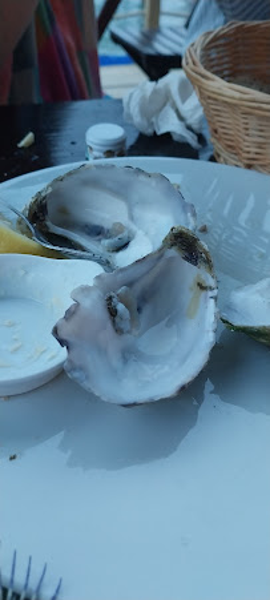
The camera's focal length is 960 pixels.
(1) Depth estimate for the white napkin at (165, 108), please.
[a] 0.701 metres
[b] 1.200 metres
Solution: b
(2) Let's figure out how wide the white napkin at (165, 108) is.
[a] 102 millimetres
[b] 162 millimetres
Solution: a
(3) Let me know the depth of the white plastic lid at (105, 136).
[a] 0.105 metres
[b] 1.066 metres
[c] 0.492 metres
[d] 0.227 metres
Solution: b
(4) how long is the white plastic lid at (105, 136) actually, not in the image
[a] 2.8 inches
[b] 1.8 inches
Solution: b
